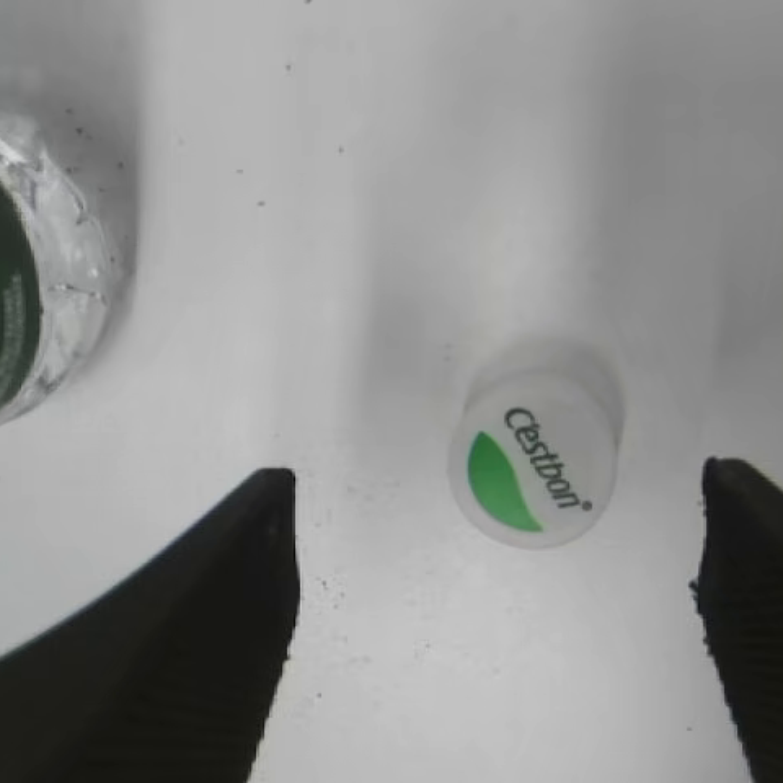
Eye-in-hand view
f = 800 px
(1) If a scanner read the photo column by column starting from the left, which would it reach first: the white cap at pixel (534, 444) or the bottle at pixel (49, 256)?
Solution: the bottle
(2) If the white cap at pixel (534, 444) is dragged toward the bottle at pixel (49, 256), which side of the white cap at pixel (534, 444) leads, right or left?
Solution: left
